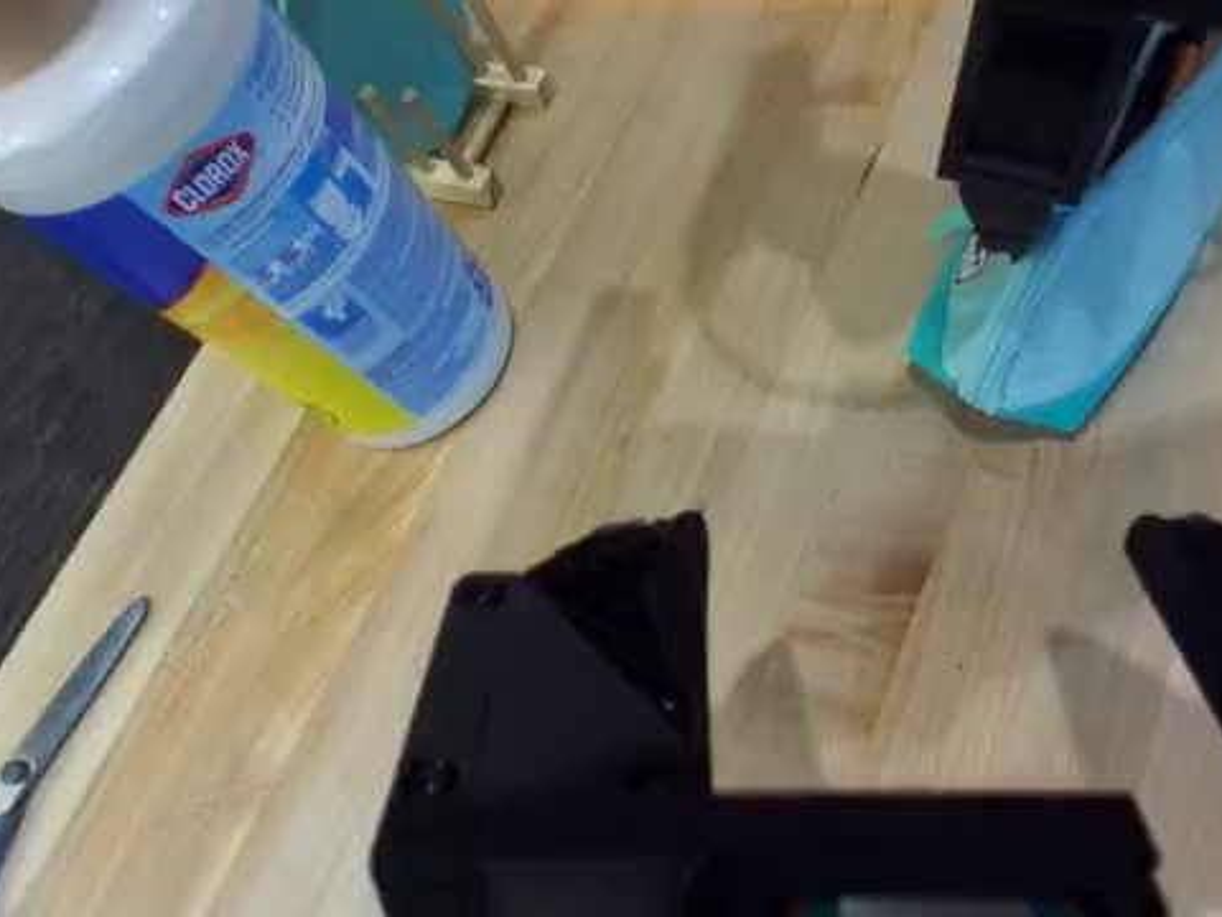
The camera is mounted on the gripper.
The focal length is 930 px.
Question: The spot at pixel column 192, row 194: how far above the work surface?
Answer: 17.6 cm

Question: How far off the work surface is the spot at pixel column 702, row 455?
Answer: 0.0 cm

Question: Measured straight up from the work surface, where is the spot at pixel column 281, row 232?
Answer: 14.5 cm

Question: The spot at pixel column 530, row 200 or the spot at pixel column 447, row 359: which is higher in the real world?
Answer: the spot at pixel column 447, row 359

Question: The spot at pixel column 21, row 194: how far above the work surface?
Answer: 19.8 cm

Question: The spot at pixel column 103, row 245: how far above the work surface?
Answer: 17.2 cm

